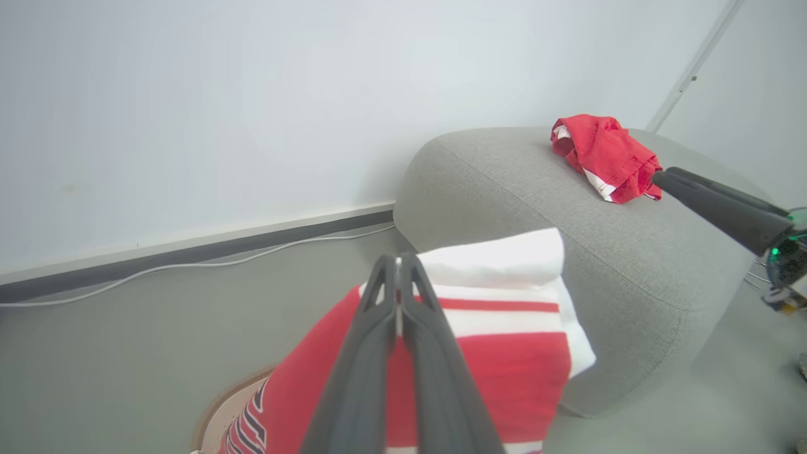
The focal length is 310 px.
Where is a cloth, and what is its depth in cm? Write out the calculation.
Position in the image: (606, 155)
Edge pixels: (588, 180), (630, 136)
Size in pixels = √((630 - 588)² + (180 - 136)²) = 61 px
Real size ≈ 9.4 cm
Distance = focal length × real size / size in pixels = 310 × 9.4 / 61 = 47.8 cm
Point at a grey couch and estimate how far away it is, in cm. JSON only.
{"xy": [654, 268], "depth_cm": 37.7}
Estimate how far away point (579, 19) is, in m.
0.814
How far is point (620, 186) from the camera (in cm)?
44.6
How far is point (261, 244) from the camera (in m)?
0.756
